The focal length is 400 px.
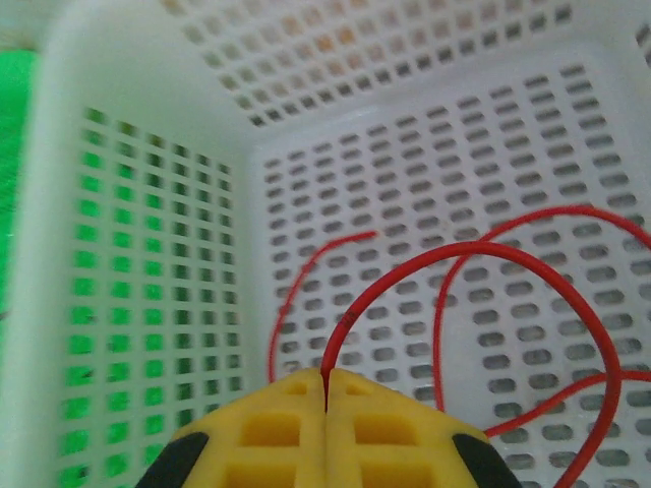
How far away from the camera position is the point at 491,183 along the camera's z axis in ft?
0.602

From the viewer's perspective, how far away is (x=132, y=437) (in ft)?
0.469

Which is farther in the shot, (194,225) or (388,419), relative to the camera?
(194,225)

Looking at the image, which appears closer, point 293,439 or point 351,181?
point 293,439

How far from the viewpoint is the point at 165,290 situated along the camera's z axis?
0.169 m

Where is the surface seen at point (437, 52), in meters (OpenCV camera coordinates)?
(0.053, -0.092, 0.192)

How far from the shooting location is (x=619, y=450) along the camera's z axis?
145 mm

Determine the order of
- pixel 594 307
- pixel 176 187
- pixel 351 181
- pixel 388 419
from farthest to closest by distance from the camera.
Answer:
pixel 351 181
pixel 176 187
pixel 594 307
pixel 388 419

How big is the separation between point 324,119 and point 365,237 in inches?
2.83

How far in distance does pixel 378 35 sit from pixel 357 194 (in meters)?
0.076

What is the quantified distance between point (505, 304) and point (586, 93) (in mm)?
103

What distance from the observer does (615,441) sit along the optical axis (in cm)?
14.6

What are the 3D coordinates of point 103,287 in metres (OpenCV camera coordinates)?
(-0.085, 0.018, 0.149)

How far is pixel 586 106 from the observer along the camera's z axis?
0.580 ft

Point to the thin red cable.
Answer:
(488, 249)

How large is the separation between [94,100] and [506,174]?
182mm

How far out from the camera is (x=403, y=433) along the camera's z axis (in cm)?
7.1

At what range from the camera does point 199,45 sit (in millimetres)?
181
